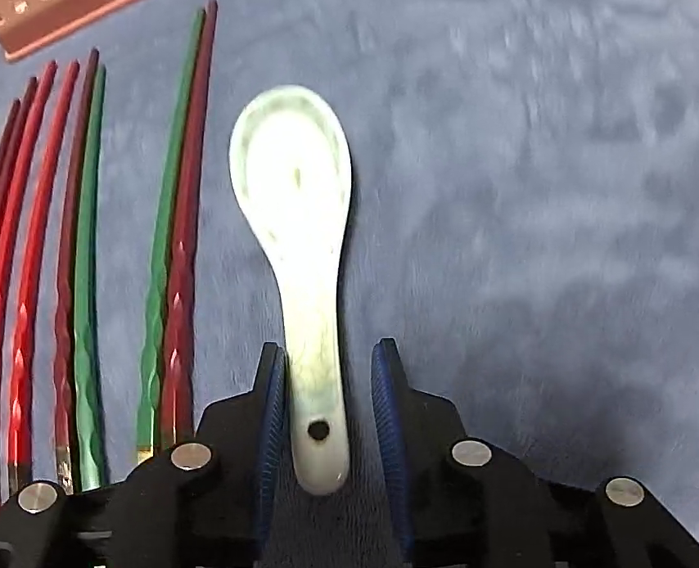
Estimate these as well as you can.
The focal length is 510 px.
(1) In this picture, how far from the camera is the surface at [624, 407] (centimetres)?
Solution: Around 11.7 centimetres.
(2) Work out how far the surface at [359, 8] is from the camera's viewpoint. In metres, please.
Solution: Around 0.197 metres.
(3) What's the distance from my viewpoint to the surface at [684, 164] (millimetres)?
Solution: Around 138 millimetres.
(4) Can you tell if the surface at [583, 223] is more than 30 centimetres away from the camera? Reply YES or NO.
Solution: NO.
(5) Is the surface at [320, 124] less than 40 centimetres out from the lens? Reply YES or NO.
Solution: YES.
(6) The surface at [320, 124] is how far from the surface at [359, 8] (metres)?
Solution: Around 0.080 metres.
